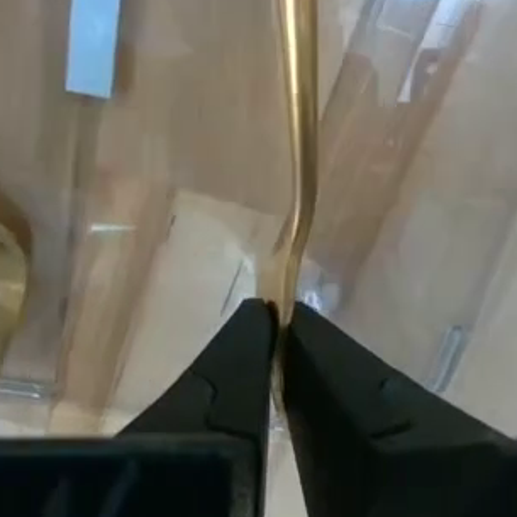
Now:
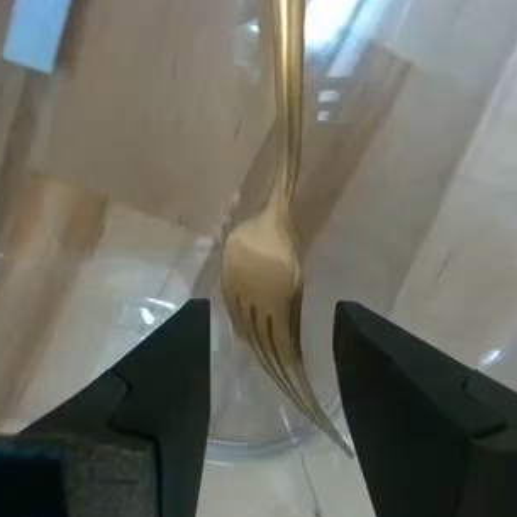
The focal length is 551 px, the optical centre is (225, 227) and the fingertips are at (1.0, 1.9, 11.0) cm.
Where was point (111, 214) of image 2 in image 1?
[179, 203]
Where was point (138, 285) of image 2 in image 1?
[214, 266]
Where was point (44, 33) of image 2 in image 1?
[99, 61]
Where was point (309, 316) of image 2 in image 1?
[394, 282]
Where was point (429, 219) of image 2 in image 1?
out of view
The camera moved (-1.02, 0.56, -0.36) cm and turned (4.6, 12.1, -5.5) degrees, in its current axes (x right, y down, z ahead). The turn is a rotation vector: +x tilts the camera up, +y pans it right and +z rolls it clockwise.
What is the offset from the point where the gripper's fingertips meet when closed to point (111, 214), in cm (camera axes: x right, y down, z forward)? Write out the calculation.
Same point in image 1: (179, 203)
Lens distortion: small
Without the rotation = (179, 203) rotated by (-4.6, -12.1, 5.5) degrees = (59, 237)
Shift in x = 59 - 111 = -52 px
Pixels from centre = 59 - 225 = -166 px
Depth = (focal length * move right - pixels from centre * move ahead) / shift = (551 * (-1.02) - (-166) * (-0.36)) / (-52) = (-562.02 - 59.76) / (-52) = -621.78 / (-52) = 12.0 cm
Right of the camera = (x - centre x) * depth / focal length = (111 - 225) * 12.0 / 551 = -2.5 cm
Down from the camera = (y - centre y) * depth / focal length = (214 - 227) * 12.0 / 551 = -0.3 cm
From the fingertips = (right, down, depth) - fingertips = (-2.5, -0.3, 12.0) - (1.0, 1.9, 11.0) = (-3.5, -2.2, 1.0) cm
Between the fingers? no
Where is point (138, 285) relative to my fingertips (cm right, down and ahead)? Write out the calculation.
Same point in image 1: (214, 266)
Lens distortion: small
Without the rotation = (214, 266) rotated by (-4.6, -12.1, 5.5) degrees = (89, 306)
Shift in x = 89 - 138 = -49 px
Pixels from centre = 89 - 225 = -136 px
Depth = (focal length * move right - pixels from centre * move ahead) / shift = (551 * (-1.02) - (-136) * (-0.36)) / (-49) = (-562.02 - 48.96) / (-49) = -610.98 / (-49) = 12.5 cm
Right of the camera = (x - centre x) * depth / focal length = (138 - 225) * 12.5 / 551 = -2.0 cm
Down from the camera = (y - centre y) * depth / focal length = (285 - 227) * 12.5 / 551 = 1.3 cm
From the fingertips = (right, down, depth) - fingertips = (-2.0, 1.3, 12.5) - (1.0, 1.9, 11.0) = (-3.0, -0.6, 1.5) cm
Between the fingers? no
